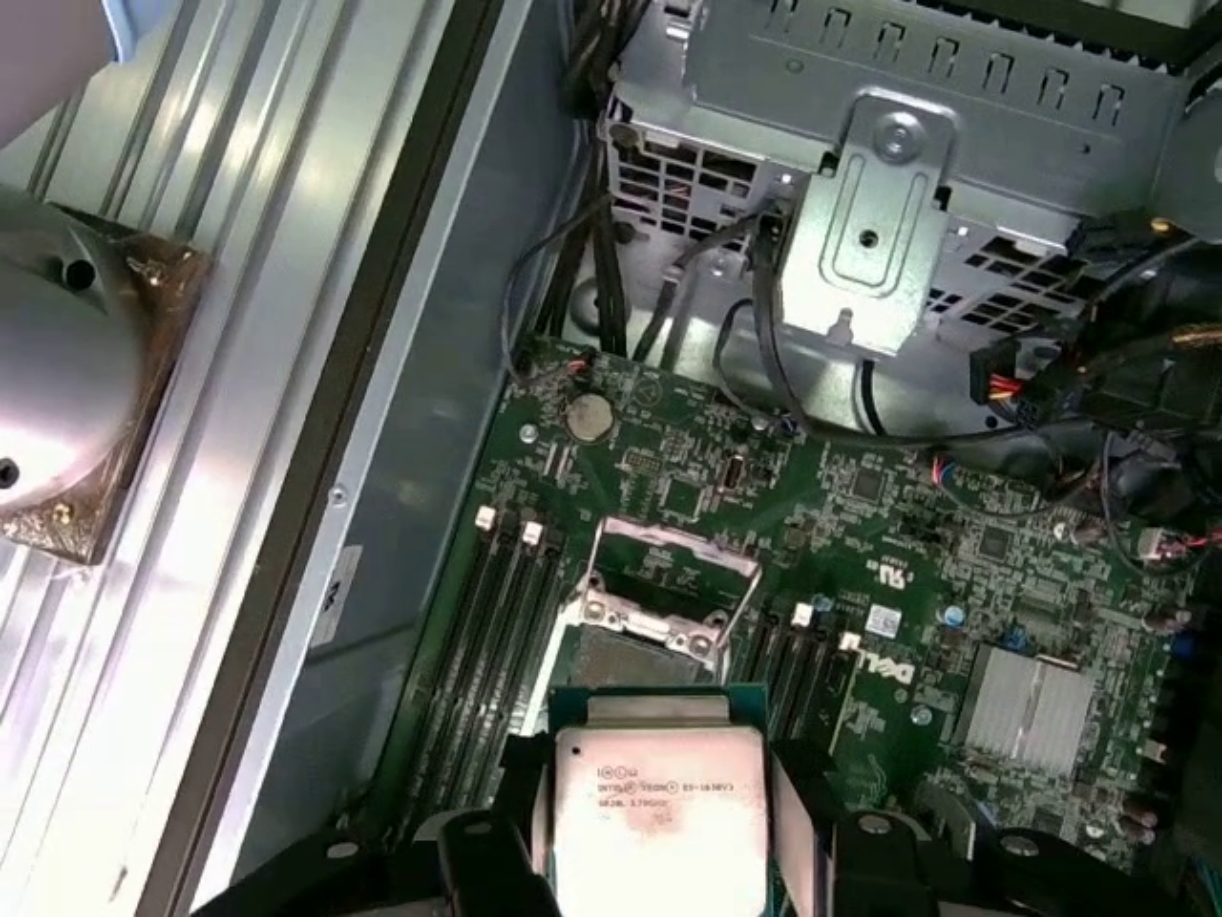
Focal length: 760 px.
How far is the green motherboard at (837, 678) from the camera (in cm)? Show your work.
Real size ≈ 30.8 cm
Edges: (443, 573), (1155, 763)
Apparent size = √((1155 − 443)² + (763 − 573)²) = 737 px
Distance = focal length × real size ÷ apparent size = 760 × 30.8 ÷ 737 = 31.8 cm
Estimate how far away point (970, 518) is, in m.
0.321
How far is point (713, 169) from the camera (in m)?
0.273
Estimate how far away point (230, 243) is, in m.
0.368
